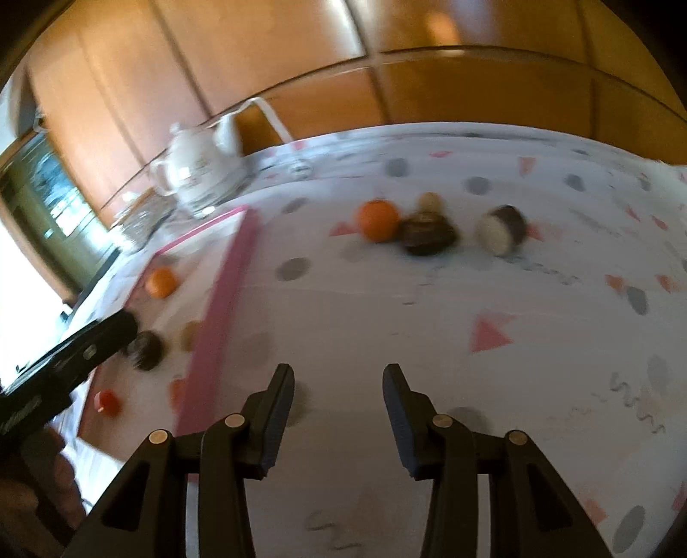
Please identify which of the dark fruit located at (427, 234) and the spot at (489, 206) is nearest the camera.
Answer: The dark fruit located at (427, 234) is the nearer one.
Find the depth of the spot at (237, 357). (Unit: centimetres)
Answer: About 18.3 centimetres.
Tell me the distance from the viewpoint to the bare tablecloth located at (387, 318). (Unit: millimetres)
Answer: About 171 millimetres.
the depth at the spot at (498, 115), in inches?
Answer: I'd estimate 11.3 inches.
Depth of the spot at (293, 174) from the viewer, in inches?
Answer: Roughly 14.6 inches from the viewpoint.
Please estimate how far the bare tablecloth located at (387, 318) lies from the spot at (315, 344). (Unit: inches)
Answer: Estimated: 2.0 inches.
